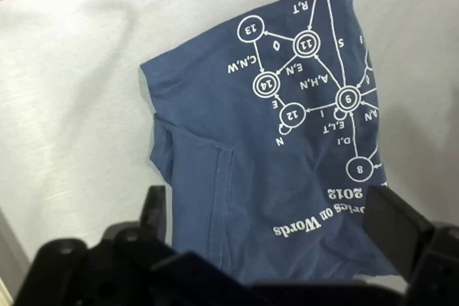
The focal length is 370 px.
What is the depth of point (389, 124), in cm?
44.2
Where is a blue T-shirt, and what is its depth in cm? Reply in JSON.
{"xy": [266, 155], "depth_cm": 39.9}
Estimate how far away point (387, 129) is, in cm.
44.3
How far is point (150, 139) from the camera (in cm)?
41.3
